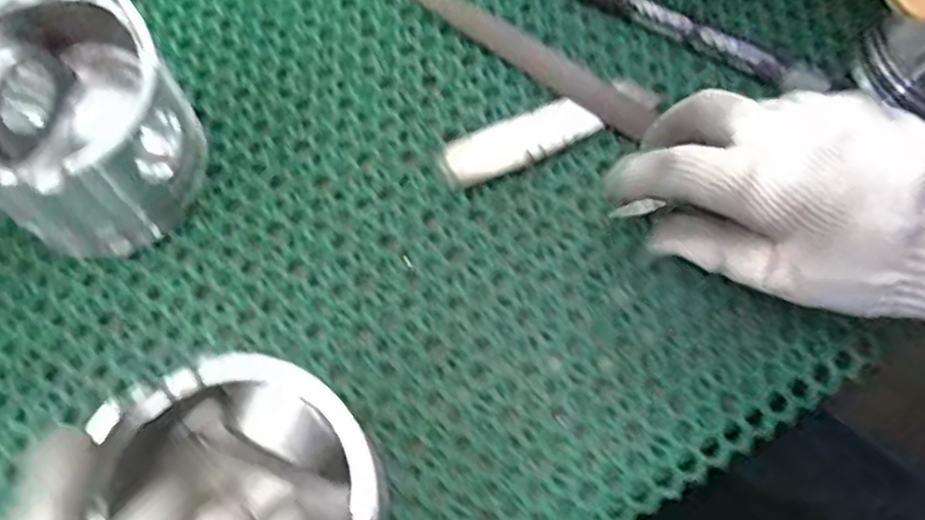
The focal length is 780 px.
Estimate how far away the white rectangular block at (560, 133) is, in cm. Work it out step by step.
Edge pixels: (441, 171), (653, 92)
Real size ≈ 10.7 cm
Size in the image = sqrt((653 - 441)^2 + (171 - 92)^2) = 226 px
Distance = focal length * real size / size in the image = 780 * 10.7 / 226 = 36.9 cm
